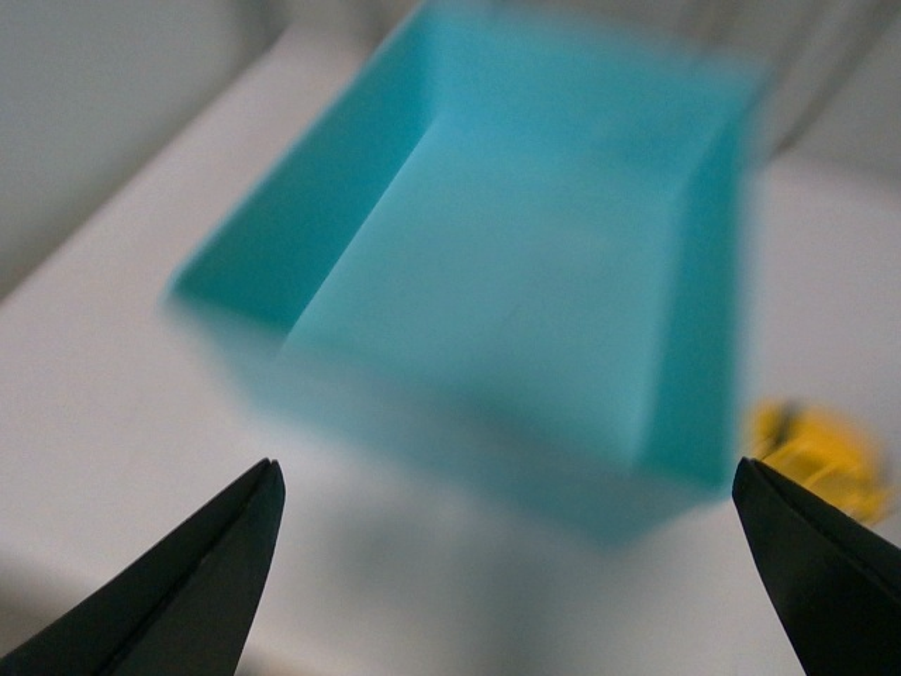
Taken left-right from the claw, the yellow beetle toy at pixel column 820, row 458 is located 18.1 centimeters right.
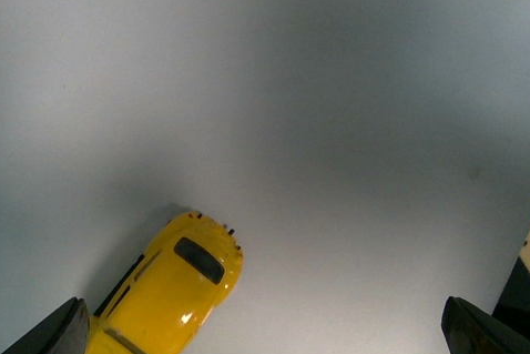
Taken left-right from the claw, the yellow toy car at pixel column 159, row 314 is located 3.4 centimeters left.
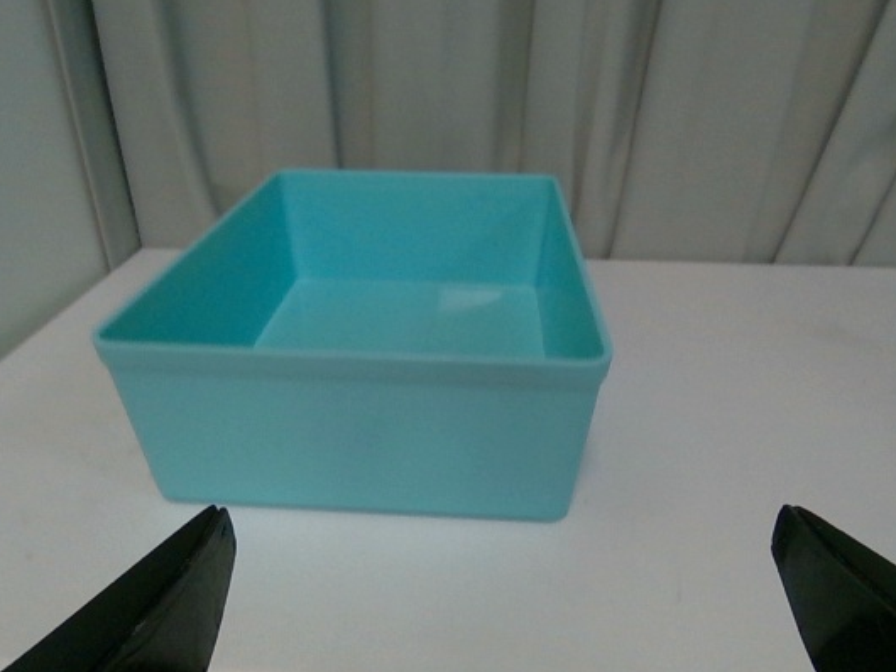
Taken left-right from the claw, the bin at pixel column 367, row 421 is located 4.1 centimeters left.
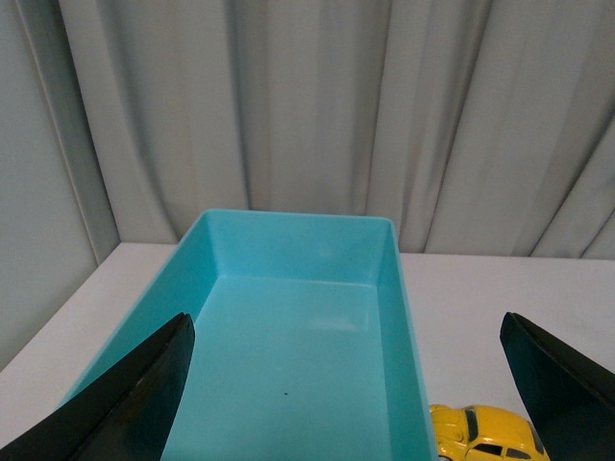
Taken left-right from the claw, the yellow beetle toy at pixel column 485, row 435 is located 13.1 centimeters right.
